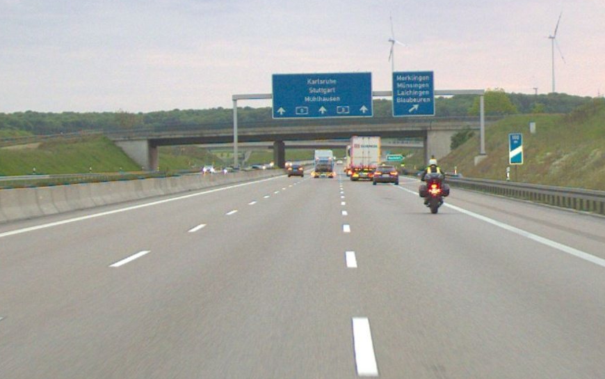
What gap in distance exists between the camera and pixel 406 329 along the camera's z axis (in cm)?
2179

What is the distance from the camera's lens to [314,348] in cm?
1925

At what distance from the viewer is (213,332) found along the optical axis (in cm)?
2098

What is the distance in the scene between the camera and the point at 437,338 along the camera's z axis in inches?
813

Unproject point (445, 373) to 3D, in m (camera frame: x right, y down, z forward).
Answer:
(1.04, 1.32, 17.34)

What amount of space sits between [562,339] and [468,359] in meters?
2.11

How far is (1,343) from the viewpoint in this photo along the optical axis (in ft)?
64.9

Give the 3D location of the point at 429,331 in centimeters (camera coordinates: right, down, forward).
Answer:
(113, 126, 2116)

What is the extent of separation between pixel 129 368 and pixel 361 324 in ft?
16.6

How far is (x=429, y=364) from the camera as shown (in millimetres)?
18024

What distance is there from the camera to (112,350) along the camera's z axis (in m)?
19.0

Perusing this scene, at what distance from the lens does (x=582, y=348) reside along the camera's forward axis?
19469 millimetres

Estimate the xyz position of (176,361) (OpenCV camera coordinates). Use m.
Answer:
(-0.96, 1.30, 18.13)

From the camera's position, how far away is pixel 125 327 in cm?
2190
